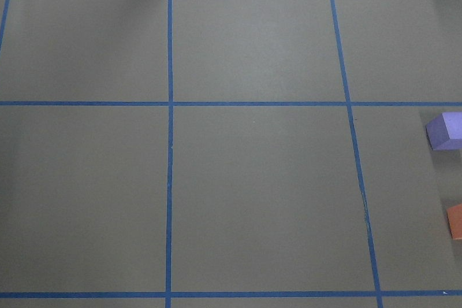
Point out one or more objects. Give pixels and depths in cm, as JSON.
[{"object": "purple foam block", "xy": [447, 131], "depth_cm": 82.5}]
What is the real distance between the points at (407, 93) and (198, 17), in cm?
51.7
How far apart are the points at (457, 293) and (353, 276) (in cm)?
19.7
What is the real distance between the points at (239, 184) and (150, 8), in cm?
48.9
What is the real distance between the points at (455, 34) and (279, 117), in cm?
50.5
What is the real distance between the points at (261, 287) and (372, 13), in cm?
71.9
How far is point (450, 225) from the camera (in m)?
0.807
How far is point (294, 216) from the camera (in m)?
0.818
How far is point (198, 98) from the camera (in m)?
0.907
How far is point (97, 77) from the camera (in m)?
0.927
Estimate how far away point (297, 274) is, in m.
0.776
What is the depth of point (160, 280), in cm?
76.6
